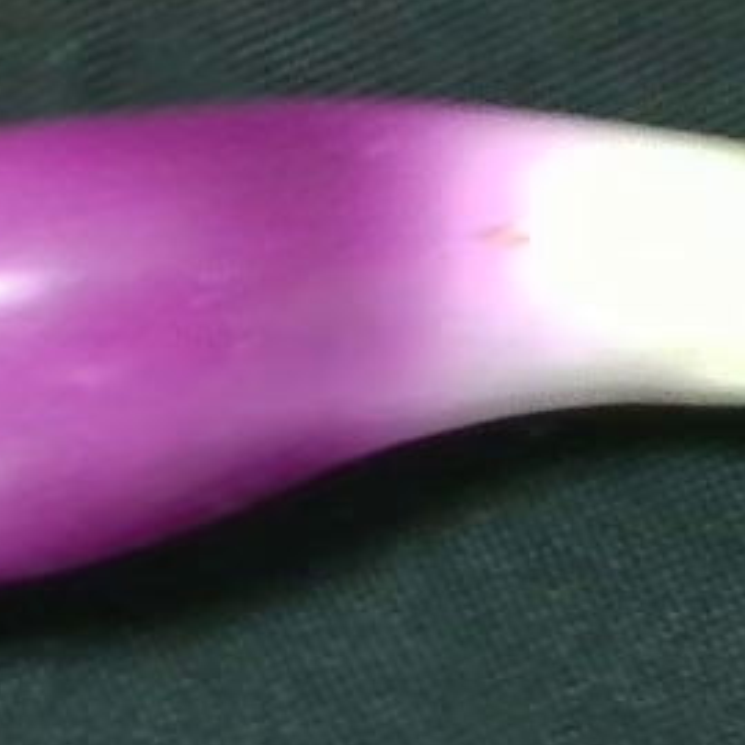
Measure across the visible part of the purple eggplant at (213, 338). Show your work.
Physical size ≈ 4.3 cm
Endpoints: (175, 107), (241, 505)
Size in pixels = √((241 − 175)² + (505 − 107)²) = 403 px
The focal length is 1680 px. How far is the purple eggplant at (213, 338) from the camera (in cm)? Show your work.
Distance from the camera = focal length × physical size / size in pixels = 1680 × 4.3 / 403 = 17.9 cm
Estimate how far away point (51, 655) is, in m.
0.221
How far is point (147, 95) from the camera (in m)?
0.213
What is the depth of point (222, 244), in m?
0.172
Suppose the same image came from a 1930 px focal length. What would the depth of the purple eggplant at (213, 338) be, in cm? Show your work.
Distance from the camera = focal length × physical size / size in pixels = 1930 × 4.3 / 403 = 20.6 cm
